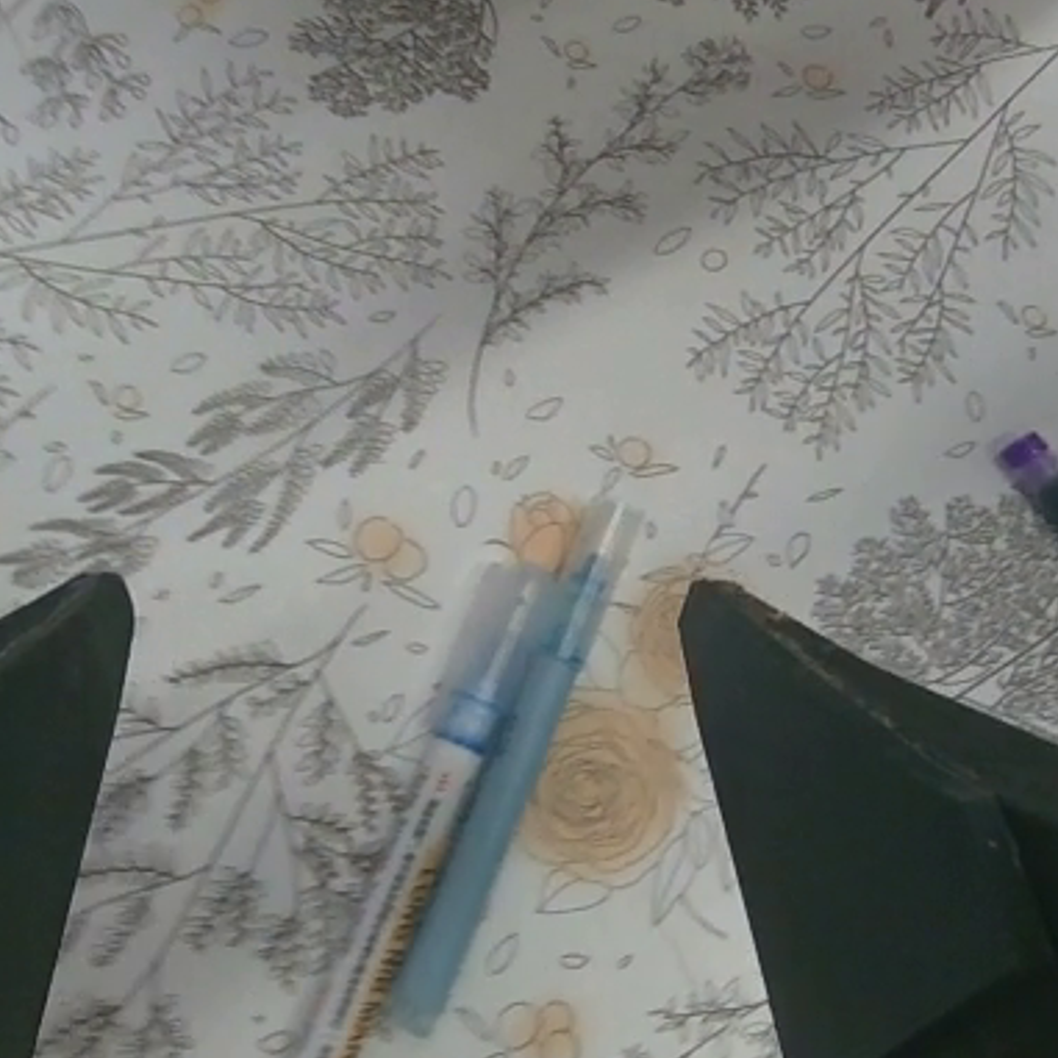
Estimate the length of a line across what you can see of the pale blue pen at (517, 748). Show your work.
Real span ≈ 11.9 cm
Endpoints: (405, 1025), (617, 502)
Span in the image = √((617 − 405)² + (1025 − 502)²) = 564 px
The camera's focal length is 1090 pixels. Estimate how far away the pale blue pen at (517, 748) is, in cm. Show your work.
Depth = focal length × real span / span in the image = 1090 × 11.9 / 564 = 23.0 cm
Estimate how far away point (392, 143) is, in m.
0.275
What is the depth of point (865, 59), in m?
0.289
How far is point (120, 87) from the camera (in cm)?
27.5
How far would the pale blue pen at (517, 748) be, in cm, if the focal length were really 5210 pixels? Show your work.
Depth = focal length × real span / span in the image = 5210 × 11.9 / 564 = 109.9 cm
